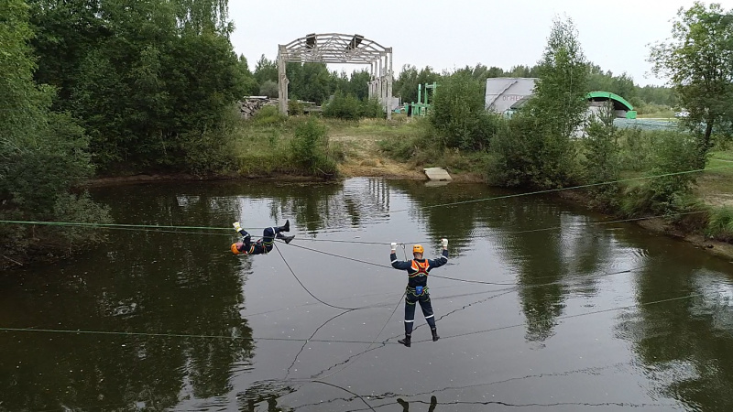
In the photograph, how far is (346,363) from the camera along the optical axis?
1059 cm

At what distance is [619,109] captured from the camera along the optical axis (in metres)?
45.7

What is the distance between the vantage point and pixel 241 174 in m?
32.7

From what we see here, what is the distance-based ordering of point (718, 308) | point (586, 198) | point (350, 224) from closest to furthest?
point (718, 308) < point (350, 224) < point (586, 198)

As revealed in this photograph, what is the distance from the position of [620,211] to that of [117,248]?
67.0 ft

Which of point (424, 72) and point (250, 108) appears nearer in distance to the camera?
point (250, 108)

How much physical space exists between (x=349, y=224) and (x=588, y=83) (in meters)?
17.3

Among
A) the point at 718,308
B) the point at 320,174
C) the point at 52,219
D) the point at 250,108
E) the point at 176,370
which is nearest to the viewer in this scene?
the point at 176,370

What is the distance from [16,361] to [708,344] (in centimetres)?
1444

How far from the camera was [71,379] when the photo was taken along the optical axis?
32.6ft

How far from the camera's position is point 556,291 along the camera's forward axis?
14.4 metres

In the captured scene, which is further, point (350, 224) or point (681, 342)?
point (350, 224)

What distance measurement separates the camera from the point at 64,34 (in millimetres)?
28891

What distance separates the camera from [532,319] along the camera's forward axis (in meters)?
12.7

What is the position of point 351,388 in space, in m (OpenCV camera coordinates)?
(-0.28, 3.34, 9.66)

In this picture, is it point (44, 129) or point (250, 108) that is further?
point (250, 108)

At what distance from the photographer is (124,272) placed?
15.7 meters

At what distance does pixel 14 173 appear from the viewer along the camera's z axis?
51.9ft

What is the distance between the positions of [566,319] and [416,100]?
68483 mm

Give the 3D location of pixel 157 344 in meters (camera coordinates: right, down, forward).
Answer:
(-4.46, 2.95, 11.26)

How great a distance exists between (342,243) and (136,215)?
32.0ft

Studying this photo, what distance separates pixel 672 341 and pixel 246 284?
10.6 meters

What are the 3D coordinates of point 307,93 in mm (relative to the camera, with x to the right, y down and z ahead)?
(-8392, -15938, 75125)
